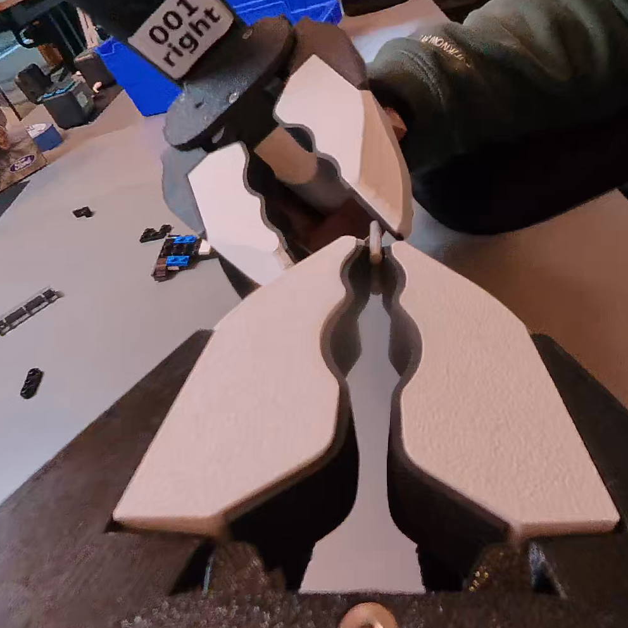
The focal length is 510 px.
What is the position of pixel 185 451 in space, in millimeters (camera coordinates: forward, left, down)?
(75, 17, 19)

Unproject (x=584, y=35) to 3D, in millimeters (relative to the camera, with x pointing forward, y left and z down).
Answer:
(296, -174, -178)

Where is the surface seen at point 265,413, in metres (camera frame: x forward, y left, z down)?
(0.080, 0.006, 0.015)

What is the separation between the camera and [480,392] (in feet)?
0.26

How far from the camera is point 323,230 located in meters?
0.24

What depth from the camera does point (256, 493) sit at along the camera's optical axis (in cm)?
6.9

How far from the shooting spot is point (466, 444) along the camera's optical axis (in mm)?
72

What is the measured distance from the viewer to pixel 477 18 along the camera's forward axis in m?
0.32

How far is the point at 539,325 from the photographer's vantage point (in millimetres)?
257

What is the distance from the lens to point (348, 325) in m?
0.10

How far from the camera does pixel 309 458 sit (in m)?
0.07

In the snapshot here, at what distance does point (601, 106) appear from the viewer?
325 mm
